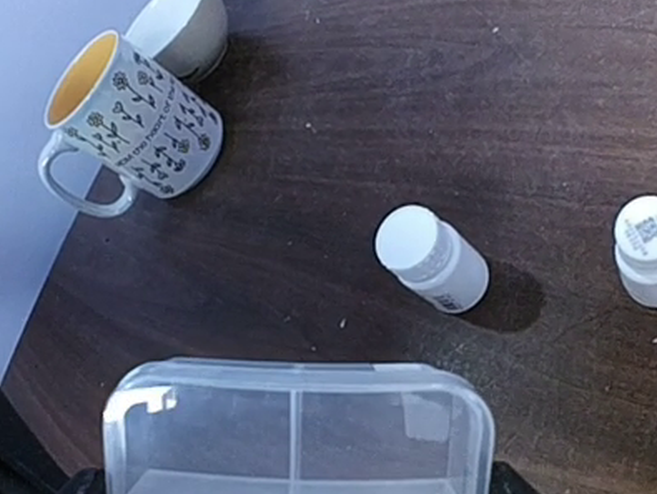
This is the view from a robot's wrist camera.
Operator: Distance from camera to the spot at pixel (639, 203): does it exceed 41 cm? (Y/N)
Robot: N
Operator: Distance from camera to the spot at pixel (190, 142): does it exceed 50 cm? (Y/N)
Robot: N
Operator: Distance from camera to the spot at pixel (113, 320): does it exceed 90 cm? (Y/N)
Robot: N
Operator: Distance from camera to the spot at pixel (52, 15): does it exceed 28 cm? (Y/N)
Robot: Y
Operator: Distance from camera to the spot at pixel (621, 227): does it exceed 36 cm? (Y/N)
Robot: N
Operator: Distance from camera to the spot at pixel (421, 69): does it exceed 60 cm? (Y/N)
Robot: N
